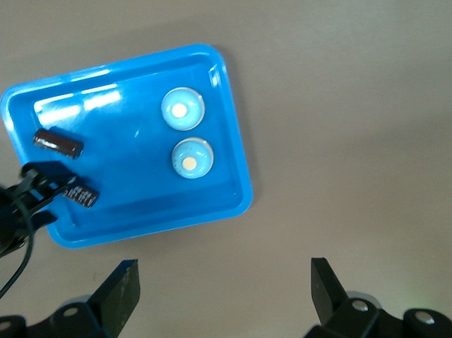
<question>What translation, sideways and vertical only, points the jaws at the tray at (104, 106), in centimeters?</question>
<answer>20cm to the left, 10cm up</answer>
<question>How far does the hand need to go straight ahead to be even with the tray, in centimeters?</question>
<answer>about 30cm</answer>
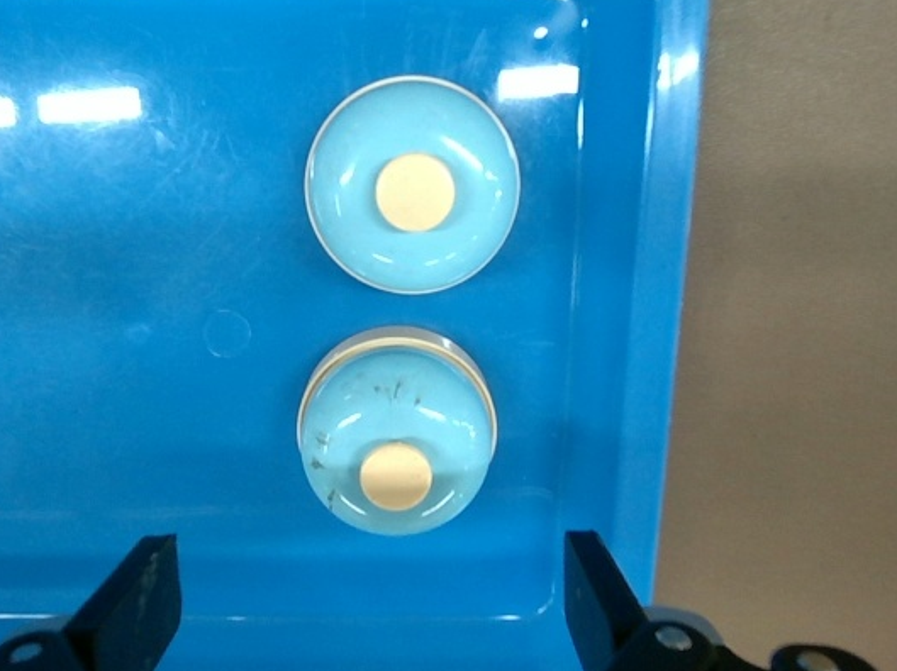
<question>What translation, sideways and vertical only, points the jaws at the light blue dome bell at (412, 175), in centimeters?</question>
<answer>1cm to the right, 9cm up</answer>
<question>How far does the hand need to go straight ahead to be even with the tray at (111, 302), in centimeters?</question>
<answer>about 6cm</answer>
